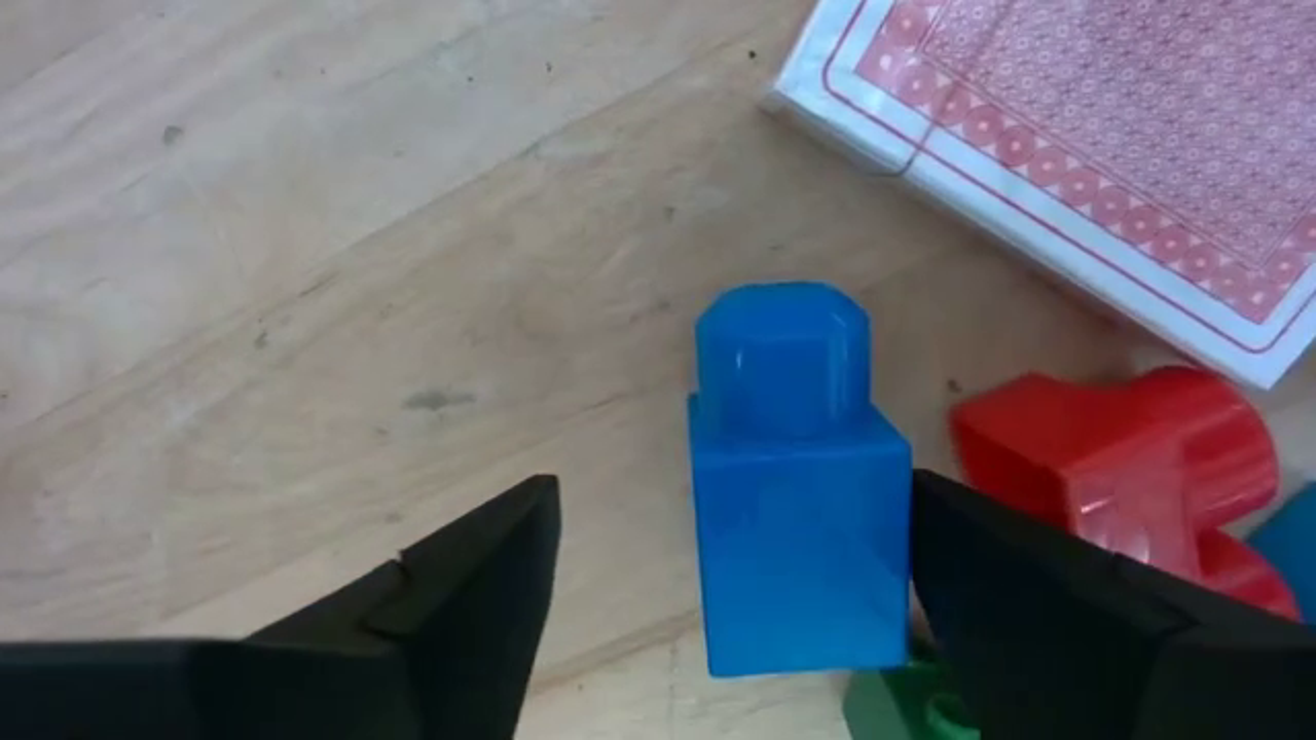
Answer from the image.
Prompt: What's the depth of the small blue block at (800, 516) in this frame (inches)?
Response: Somewhere near 3.9 in.

Prompt: Tell me how wide the small blue block at (800, 516) is. Report lengths in inches.
Response: Looks like 1.3 in.

Prompt: Depth reading at the red block at (1121, 463) (inches)?
Response: 3.7 in.

Prompt: Say how far the card deck at (1070, 153) is from the small blue block at (800, 516). Report lengths in inches.
Response: It comes to 2.6 in.

Prompt: What is the longest dimension of the small blue block at (800, 516) (inches)?
Response: About 2.4 in.

